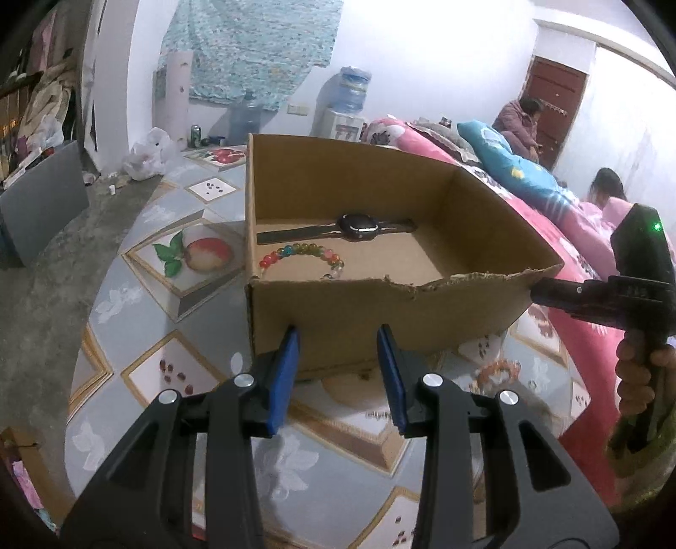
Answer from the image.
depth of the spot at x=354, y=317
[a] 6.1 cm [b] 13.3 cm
[b]
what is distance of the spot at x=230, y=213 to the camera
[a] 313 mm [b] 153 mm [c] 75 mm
[a]
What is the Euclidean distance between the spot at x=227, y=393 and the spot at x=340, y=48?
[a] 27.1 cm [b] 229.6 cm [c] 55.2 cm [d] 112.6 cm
[b]
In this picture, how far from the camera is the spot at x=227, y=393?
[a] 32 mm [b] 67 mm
[b]
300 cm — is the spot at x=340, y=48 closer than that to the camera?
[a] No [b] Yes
[b]
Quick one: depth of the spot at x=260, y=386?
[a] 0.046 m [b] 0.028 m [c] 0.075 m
[c]
